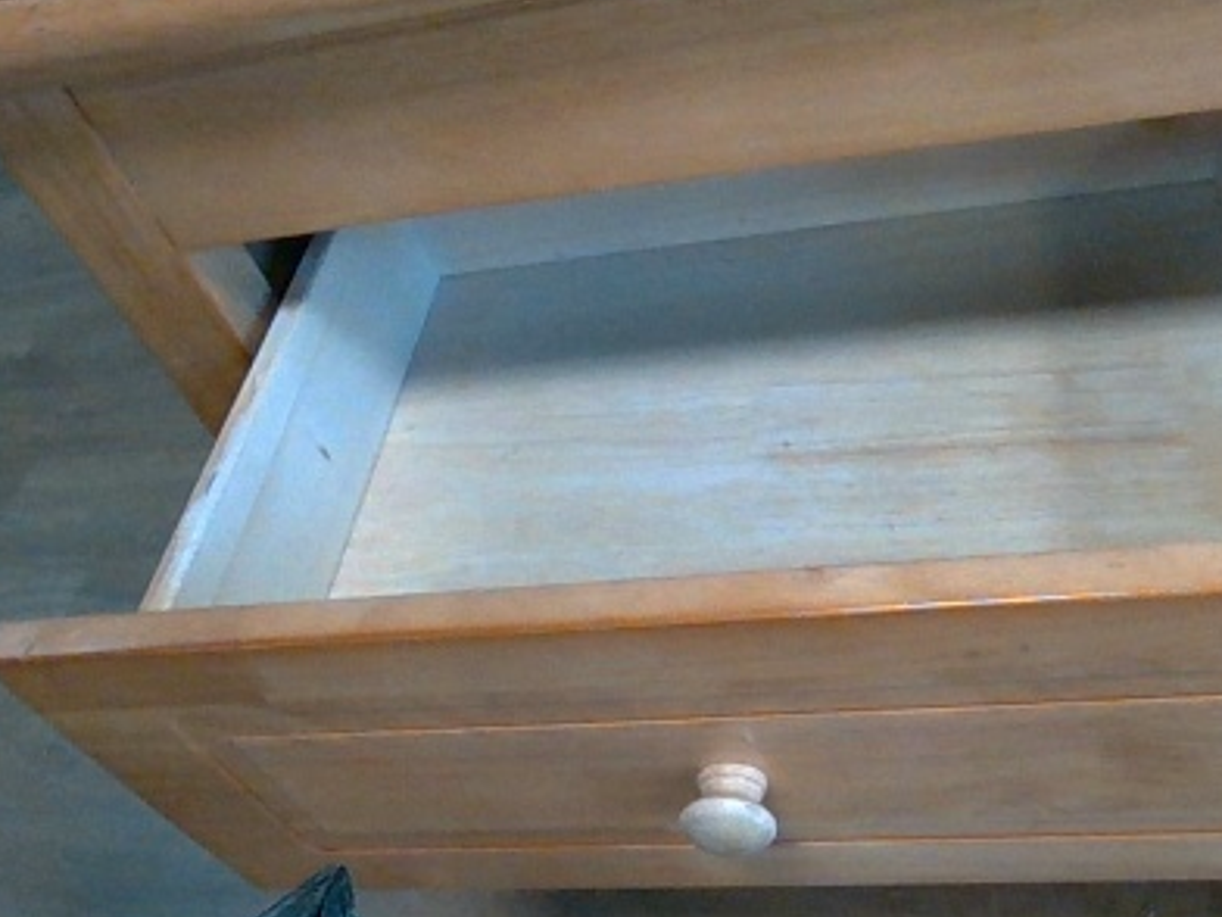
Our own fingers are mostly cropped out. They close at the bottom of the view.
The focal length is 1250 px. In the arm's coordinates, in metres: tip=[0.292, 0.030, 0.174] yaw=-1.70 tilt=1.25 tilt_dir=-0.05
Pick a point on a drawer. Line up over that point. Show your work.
Drawer: pixel (774, 597)
Spot straight below the gripper: below the image
Gap right in the image ~ -0.027 m
Gap up in the image ~ 0.134 m
Image right, in the arm's axes = (cos(yaw), sin(yaw)) = (cos(-1.70), sin(-1.70)) = (-0.129, -0.992)
Image up, in the arm's axes = (-sin(yaw), cos(yaw)) = (0.992, -0.129)
Move = gap right * image right + gap up * image up = -0.027 * (-0.129, -0.992) + 0.134 * (0.992, -0.129) = (0.136, 0.009) m
Goal = tip + move = (0.292, 0.030) + (0.136, 0.009) = (0.428, 0.039) m
Distance to move = sqrt(0.136**2 + 0.009**2) = 0.136 m
Lined up already (within 0.02 m)? 0.136 >= 0.02, so no
